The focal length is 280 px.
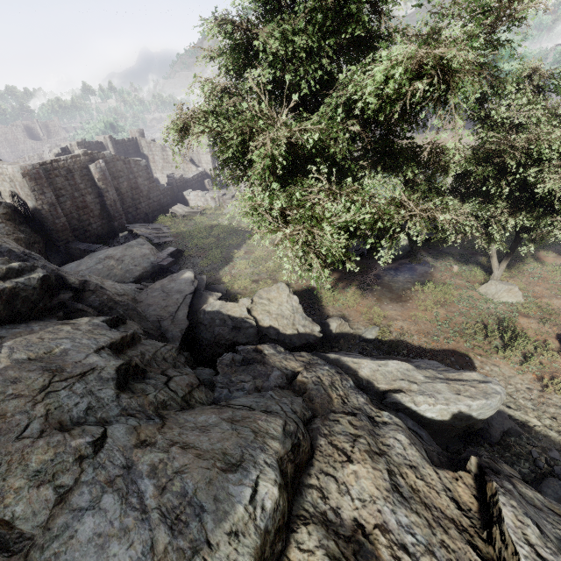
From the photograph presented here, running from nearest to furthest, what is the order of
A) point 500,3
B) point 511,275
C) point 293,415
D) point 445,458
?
1. point 293,415
2. point 445,458
3. point 500,3
4. point 511,275

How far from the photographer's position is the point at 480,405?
654 cm

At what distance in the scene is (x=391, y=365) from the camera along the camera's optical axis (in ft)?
24.2

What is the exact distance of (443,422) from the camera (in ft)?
22.0

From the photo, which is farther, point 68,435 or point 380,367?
point 380,367

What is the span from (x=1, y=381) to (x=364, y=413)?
605 centimetres

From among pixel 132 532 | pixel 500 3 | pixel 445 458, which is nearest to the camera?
pixel 132 532

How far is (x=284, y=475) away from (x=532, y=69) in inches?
558

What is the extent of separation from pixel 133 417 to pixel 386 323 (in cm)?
1085

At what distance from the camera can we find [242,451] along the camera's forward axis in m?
3.45

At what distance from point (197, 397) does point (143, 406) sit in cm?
99

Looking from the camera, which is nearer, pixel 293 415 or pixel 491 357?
pixel 293 415

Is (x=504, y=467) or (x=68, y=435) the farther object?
(x=504, y=467)

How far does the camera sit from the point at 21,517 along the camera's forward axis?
2.75 m

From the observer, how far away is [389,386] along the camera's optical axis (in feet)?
23.0

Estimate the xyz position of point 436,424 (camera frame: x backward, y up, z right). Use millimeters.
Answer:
(-6848, -3520, 3798)

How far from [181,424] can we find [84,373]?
1823 millimetres

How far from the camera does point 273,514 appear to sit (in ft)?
9.87

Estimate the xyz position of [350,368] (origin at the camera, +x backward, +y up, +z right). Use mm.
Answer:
(-7332, -2303, 1822)

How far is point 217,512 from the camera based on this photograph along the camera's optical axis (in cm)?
278

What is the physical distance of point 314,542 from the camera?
3.16 meters

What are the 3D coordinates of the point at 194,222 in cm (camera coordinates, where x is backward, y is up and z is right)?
(-2803, 583, -863)

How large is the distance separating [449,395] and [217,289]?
483 inches
